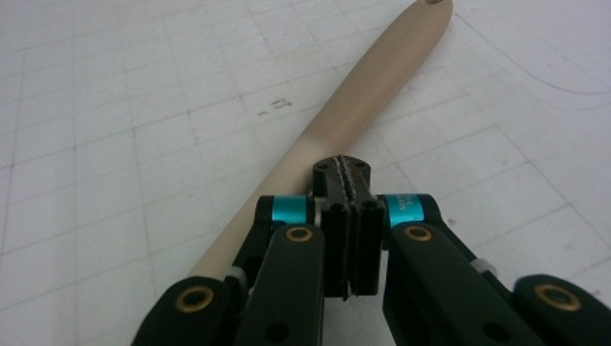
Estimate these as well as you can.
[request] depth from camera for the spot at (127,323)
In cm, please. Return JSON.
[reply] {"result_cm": 9.5}
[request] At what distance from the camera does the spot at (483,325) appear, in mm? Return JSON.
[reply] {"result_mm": 45}
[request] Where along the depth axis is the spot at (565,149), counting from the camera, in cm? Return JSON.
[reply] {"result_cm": 12.0}
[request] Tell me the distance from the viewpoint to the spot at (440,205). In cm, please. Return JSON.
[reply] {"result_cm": 10.9}
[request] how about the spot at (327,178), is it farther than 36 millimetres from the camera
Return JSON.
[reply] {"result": true}
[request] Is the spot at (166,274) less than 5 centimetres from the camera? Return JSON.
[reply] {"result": false}
